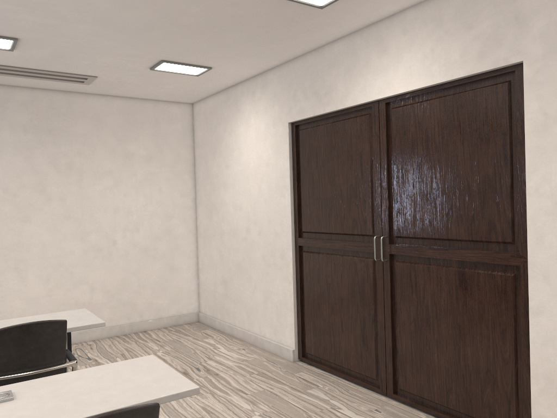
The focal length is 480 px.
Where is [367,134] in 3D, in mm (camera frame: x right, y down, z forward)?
(722, -605, 3892)

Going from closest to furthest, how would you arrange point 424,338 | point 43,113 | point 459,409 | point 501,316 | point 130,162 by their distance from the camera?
point 501,316 < point 459,409 < point 424,338 < point 43,113 < point 130,162

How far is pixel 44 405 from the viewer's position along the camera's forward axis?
1.92 metres

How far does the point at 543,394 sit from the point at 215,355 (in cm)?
316

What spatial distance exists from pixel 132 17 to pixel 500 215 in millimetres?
2854

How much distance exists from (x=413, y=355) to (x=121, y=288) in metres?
3.76

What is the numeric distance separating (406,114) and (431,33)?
0.57 meters

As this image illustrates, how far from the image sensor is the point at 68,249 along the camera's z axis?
18.4ft

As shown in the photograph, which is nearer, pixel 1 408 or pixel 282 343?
pixel 1 408

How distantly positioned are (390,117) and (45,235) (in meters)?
4.03

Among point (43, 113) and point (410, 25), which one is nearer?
point (410, 25)

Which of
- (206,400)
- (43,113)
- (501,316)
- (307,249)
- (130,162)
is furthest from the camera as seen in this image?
(130,162)

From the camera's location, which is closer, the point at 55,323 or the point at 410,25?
the point at 55,323

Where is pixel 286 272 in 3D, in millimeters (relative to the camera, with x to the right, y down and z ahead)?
(84, 629, 4806)

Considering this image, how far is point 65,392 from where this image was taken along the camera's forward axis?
2056mm

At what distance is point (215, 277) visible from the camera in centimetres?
611

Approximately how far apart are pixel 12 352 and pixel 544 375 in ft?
9.84

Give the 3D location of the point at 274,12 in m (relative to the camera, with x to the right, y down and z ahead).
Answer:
(-0.03, -1.41, 3.46)

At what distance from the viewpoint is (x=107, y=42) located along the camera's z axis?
3978 millimetres

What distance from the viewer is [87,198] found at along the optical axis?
18.7ft

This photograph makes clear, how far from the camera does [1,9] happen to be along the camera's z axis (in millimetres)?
3273

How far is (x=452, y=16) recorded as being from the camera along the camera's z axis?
3161 mm

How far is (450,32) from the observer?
10.4ft
